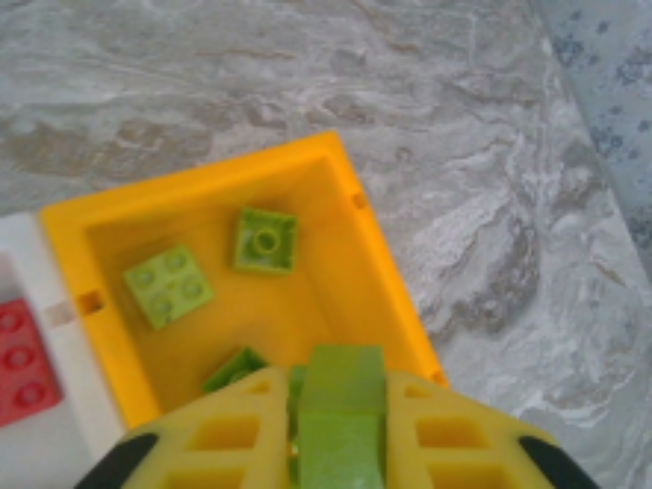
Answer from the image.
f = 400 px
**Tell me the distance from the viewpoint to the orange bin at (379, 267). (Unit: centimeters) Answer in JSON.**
{"result_cm": 18.0}

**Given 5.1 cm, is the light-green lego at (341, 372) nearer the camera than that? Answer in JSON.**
{"result": false}

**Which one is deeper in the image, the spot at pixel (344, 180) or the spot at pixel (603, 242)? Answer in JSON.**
{"result": "spot at pixel (603, 242)"}

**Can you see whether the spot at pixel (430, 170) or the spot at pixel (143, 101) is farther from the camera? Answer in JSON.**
{"result": "spot at pixel (430, 170)"}

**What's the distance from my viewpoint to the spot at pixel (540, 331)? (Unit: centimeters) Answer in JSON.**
{"result_cm": 32.3}

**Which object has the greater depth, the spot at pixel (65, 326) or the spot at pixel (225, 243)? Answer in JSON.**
{"result": "spot at pixel (225, 243)"}

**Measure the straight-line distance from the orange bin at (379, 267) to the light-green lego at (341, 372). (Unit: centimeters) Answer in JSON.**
{"result_cm": 9.6}

